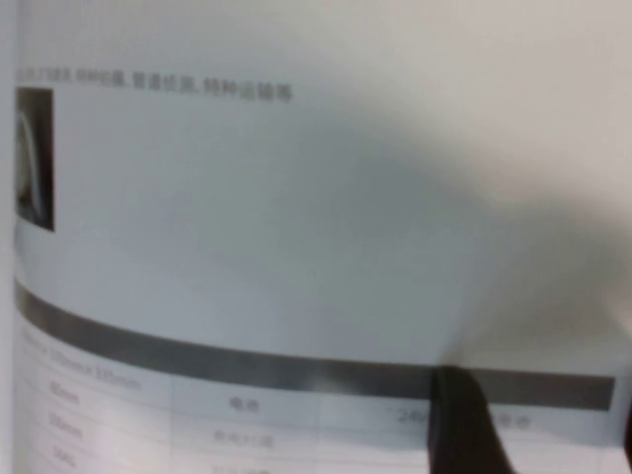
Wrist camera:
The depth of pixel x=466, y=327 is 118 mm.
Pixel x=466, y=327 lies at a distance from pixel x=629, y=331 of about 30 mm.
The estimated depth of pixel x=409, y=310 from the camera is 118 mm.
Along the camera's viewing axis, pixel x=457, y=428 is 92 mm out.
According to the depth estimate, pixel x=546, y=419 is 122 mm from the camera.
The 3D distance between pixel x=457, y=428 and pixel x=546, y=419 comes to 39 mm.
